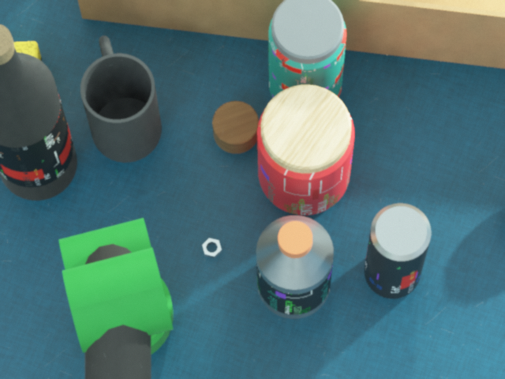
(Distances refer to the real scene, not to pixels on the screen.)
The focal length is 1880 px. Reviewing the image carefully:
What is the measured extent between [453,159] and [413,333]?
176 millimetres

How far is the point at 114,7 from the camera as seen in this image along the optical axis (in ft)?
5.98

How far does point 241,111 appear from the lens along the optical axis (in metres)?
1.79

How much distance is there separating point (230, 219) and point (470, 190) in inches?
9.12

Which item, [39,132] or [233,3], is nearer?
[39,132]

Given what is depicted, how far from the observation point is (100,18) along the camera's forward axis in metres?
1.85

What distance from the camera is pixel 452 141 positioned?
181.3 centimetres

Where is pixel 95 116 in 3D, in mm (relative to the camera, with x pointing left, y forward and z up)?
(142, 1709, 66)

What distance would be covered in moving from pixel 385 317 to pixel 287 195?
14.7 centimetres

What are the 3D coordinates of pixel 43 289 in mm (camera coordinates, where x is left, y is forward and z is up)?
(197, 1771, -94)

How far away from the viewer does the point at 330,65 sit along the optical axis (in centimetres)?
170.8

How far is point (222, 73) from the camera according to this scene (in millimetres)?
1838

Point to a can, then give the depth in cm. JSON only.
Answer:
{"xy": [397, 250], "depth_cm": 163.9}

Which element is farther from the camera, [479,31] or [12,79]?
[479,31]

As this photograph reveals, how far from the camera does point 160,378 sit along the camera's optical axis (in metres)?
1.74

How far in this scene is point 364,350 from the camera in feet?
5.74

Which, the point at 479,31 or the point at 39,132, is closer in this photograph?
the point at 39,132

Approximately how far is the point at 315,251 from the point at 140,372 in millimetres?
241
